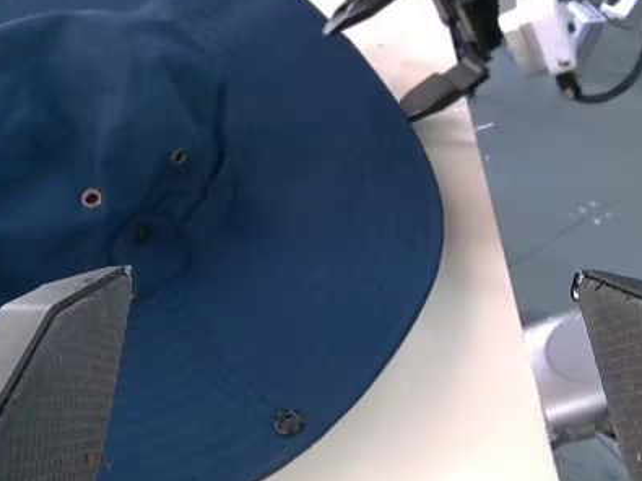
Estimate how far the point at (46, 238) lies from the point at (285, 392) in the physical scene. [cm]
11 cm
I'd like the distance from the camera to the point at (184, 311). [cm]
27 cm
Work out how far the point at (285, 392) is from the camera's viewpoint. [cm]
25 cm
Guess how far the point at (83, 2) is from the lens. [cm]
29 cm
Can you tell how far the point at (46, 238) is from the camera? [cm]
24 cm
